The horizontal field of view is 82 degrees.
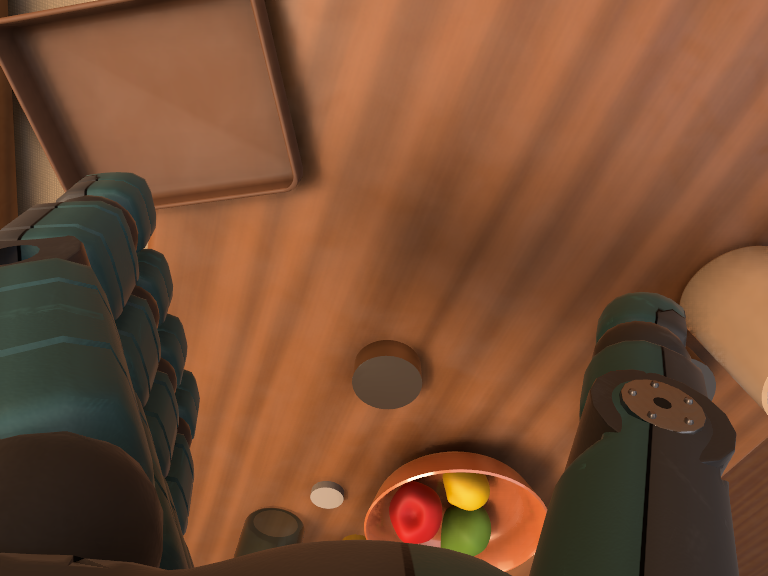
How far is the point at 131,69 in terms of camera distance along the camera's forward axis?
28.1 cm

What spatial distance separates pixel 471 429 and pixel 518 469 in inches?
3.10

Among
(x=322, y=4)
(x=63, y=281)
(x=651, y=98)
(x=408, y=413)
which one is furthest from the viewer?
(x=408, y=413)

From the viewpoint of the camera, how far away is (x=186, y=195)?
315 mm

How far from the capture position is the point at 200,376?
0.410 metres

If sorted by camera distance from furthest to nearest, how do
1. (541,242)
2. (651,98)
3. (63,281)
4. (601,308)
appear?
(601,308), (541,242), (651,98), (63,281)

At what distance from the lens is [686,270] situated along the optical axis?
344mm

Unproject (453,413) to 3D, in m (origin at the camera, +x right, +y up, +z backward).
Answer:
(0.067, -0.120, -0.425)

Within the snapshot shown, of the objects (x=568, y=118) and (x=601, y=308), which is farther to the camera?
(x=601, y=308)

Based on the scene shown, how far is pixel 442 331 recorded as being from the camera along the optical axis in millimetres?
378

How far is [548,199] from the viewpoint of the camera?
12.56 inches

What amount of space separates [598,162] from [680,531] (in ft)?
0.909

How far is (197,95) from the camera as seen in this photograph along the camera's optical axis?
0.288m

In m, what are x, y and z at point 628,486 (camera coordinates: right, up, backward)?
(0.049, -0.039, -0.088)

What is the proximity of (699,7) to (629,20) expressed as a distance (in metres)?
0.039

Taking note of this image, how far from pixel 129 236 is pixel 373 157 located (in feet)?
0.691

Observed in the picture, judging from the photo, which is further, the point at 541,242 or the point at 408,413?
the point at 408,413

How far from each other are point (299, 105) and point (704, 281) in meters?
0.319

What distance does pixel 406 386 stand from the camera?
38.1 cm

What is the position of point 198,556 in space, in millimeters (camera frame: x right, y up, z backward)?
(-233, -338, -558)

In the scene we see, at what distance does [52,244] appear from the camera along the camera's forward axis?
9.3 cm

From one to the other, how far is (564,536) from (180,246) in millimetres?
334

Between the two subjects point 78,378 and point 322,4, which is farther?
point 322,4
